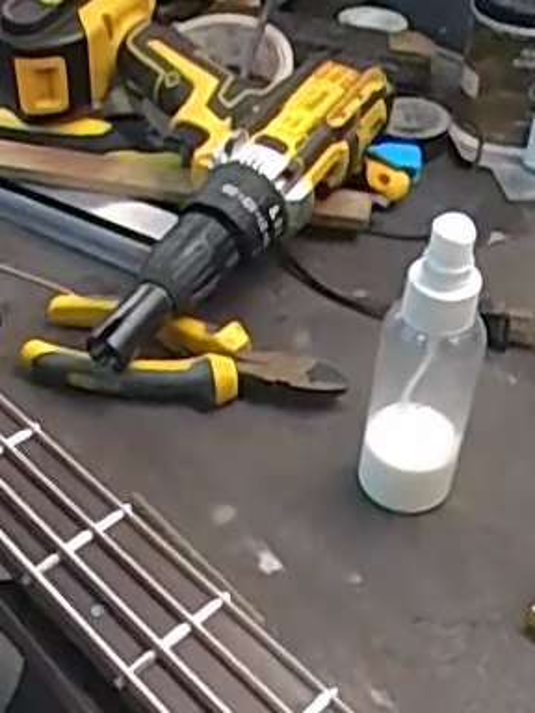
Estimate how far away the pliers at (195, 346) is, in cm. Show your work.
Edge pixels: (35, 338), (340, 394)
True span across the view ≈ 15.0 cm
Span in pixels = sqrt((340 - 35)^2 + (394 - 338)^2) = 310 px
Focal length ≈ 1080 px
Distance from the camera = focal length * true span / span in pixels = 1080 * 15.0 / 310 = 52.3 cm
